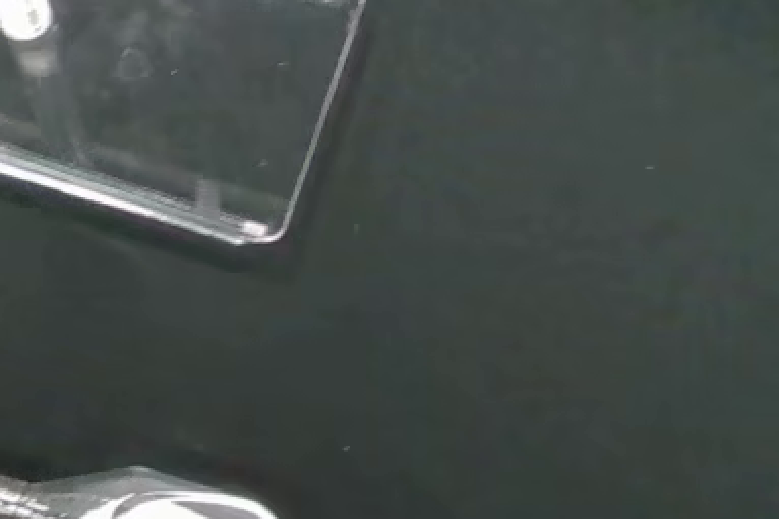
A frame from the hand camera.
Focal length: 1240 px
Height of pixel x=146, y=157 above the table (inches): 0.0
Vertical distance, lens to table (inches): 13.4
